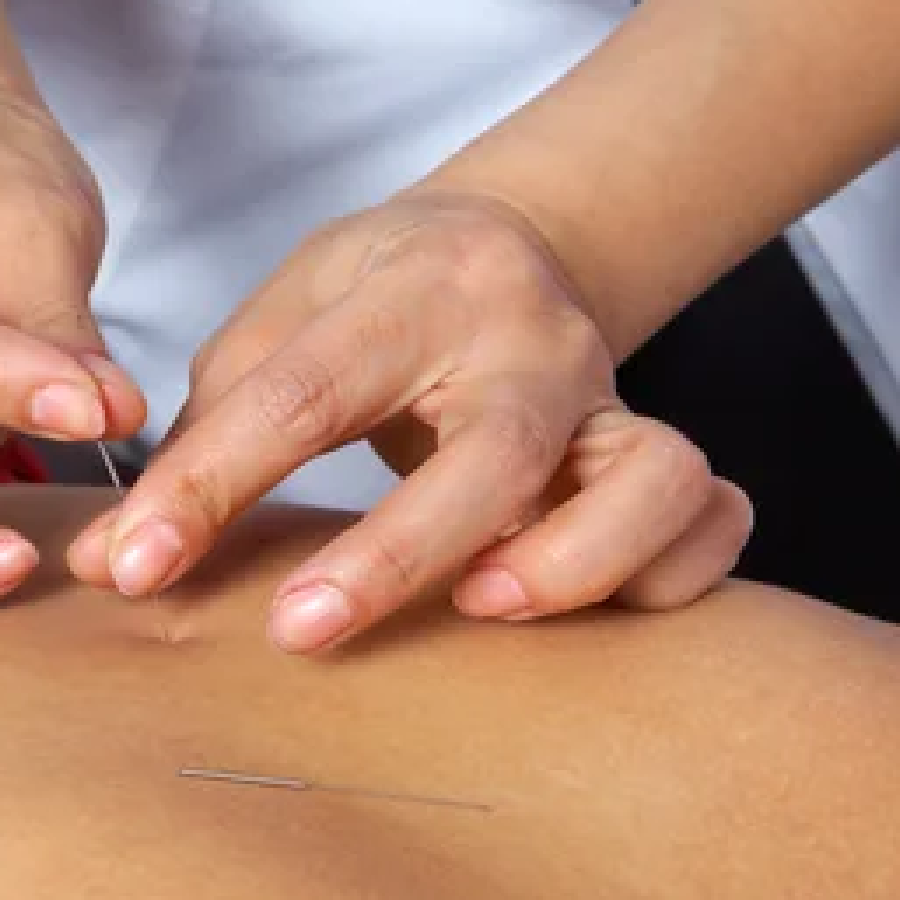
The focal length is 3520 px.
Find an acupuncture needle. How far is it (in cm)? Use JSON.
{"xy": [327, 789], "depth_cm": 71.0}
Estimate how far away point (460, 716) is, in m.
0.73
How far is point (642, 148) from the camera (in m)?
0.83
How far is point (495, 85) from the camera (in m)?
1.03
